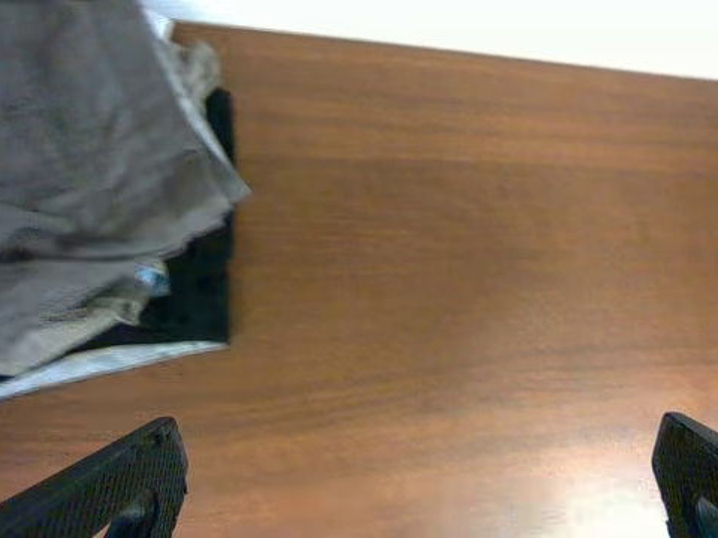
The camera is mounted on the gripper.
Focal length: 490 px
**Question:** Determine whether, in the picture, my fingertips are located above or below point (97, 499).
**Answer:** Above.

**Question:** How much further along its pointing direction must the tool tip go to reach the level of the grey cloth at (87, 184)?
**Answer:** About 29.7 cm.

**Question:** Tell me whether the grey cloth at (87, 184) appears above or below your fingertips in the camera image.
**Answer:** Above.

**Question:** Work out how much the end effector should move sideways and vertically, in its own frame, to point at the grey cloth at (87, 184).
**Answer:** Left: 26.4 cm and down: 3.4 cm.

